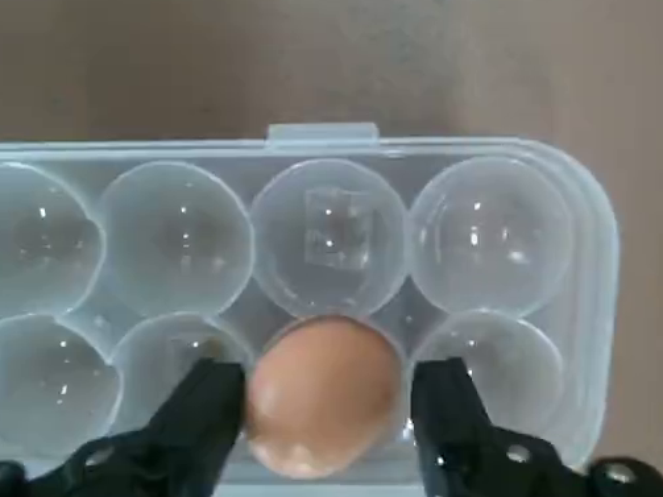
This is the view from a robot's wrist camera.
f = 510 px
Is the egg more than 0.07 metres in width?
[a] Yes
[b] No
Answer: [b] No
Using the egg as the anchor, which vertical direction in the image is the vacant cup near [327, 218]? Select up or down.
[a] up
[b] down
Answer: [a] up
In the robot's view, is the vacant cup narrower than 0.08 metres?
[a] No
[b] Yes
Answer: [b] Yes
